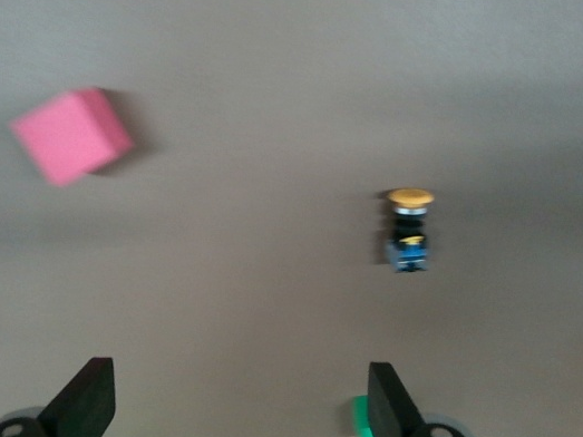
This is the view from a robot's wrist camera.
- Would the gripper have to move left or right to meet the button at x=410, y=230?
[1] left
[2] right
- [2] right
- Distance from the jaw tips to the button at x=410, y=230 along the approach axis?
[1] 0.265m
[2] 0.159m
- [1] 0.265m
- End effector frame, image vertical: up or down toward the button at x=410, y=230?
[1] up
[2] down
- [1] up
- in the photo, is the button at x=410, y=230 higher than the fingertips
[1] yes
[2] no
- [1] yes
